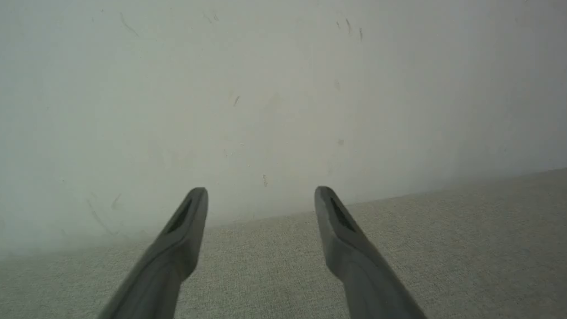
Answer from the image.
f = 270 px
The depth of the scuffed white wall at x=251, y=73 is 362 mm.
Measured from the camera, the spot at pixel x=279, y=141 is 411 mm away.
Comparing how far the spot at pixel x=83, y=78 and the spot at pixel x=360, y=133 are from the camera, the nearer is the spot at pixel x=83, y=78.
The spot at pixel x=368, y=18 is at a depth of 367 mm.
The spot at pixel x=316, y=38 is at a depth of 363 mm.
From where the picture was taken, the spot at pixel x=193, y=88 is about 353 mm away.
